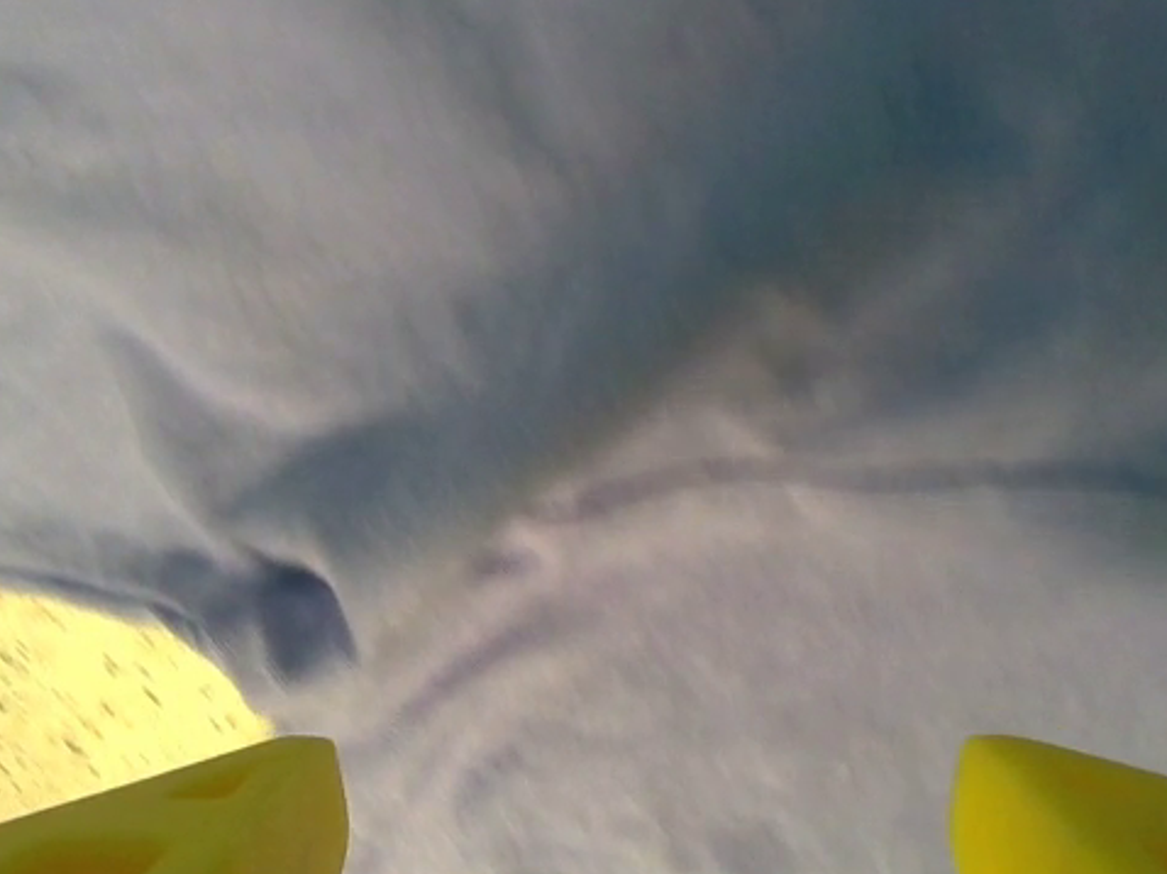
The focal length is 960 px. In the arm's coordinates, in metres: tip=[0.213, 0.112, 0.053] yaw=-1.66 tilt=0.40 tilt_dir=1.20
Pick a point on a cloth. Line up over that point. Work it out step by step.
Cloth: at (701, 325)
Where the gripper would land: (766, 569)
Gap right in the picture ≈ -0.009 m
Gap up in the picture ≈ 0.034 m
Picture right, in the arm's axes = (cos(yaw), sin(yaw)) = (cos(-1.66), sin(-1.66)) = (-0.089, -0.996)
Picture up, in the arm's axes = (-sin(yaw), cos(yaw)) = (0.996, -0.089)
Move = gap right · picture right + gap up · picture up = -0.009 · (-0.089, -0.996) + 0.034 · (0.996, -0.089) = (0.035, 0.006) m
New position = tip + move = (0.213, 0.112) + (0.035, 0.006) = (0.248, 0.118) m
Length of the move = √(0.035² + 0.006²) = 0.036 m
Lined up before the move (within 0.02 m)? 0.036 ≥ 0.02, so no
